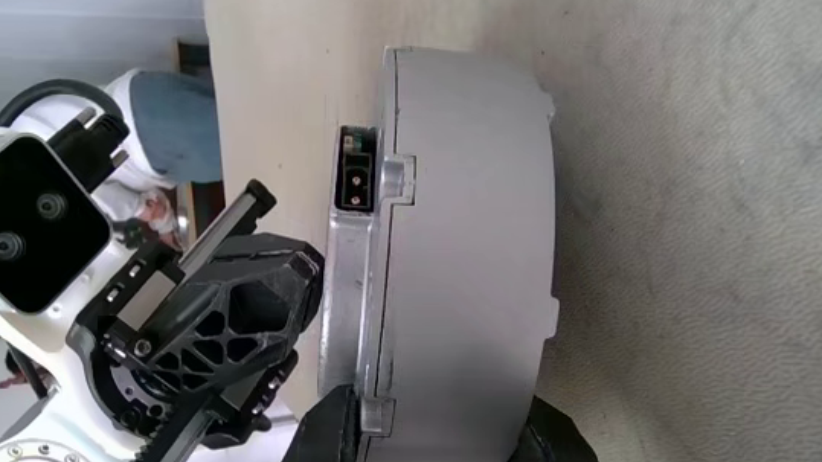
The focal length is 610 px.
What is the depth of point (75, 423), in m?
0.236
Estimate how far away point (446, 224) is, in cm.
8.1
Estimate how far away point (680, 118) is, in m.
0.092
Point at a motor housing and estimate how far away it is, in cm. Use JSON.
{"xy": [461, 253], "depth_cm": 8.1}
